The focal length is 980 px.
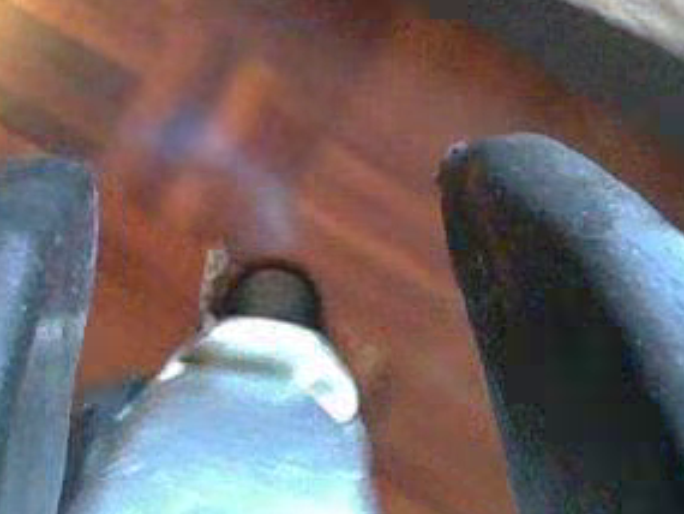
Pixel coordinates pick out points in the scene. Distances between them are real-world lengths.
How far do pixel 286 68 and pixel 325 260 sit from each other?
14.0cm

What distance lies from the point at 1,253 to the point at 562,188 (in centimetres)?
4.6

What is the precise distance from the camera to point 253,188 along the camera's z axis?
67.8 centimetres

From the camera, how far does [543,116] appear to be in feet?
2.301

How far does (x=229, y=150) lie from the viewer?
26.44 inches

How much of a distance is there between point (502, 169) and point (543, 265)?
0.015 meters

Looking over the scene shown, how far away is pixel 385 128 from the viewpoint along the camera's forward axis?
0.687 metres

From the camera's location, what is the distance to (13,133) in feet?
2.113

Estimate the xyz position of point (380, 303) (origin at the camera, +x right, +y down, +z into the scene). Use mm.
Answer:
(25, 32, 702)

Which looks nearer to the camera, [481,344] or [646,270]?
[646,270]

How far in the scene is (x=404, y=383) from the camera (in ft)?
2.333

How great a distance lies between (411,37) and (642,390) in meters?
0.638

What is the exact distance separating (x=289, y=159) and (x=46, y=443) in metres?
0.613

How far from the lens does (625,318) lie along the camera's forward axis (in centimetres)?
6.8

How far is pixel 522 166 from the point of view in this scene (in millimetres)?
89

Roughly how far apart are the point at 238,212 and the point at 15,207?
0.607 m

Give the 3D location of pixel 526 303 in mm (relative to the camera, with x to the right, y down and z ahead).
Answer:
(15, 4, 83)

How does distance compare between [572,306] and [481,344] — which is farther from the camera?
[481,344]

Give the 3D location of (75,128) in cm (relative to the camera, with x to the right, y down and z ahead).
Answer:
(-18.8, -8.9, 65.1)

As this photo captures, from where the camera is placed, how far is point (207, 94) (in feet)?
2.177
